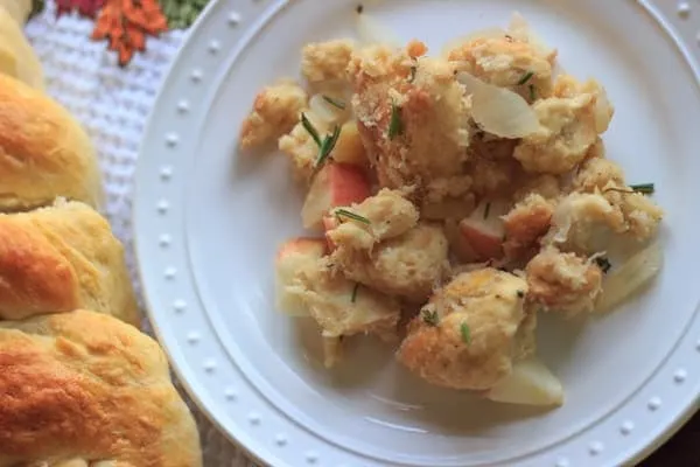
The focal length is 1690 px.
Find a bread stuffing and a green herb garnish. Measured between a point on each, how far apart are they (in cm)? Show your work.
Bread stuffing: pixel (454, 204), depth: about 60.1 cm
Green herb garnish: pixel (634, 189), depth: about 59.5 cm
Difference in the image plane: about 6.3 cm
Depth difference = 60.1 - 59.5 = 0.6 cm
Straight-line distance = sqrt(difference in the image plane^2 + depth difference^2) = sqrt(6.3^2 + 0.6^2) = 6.3 cm
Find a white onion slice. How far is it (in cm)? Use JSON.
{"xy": [499, 109], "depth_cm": 58.5}
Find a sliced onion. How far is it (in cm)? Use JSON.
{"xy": [529, 385], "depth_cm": 59.0}
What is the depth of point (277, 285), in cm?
62.1
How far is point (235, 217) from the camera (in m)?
0.634
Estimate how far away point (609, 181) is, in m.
0.585
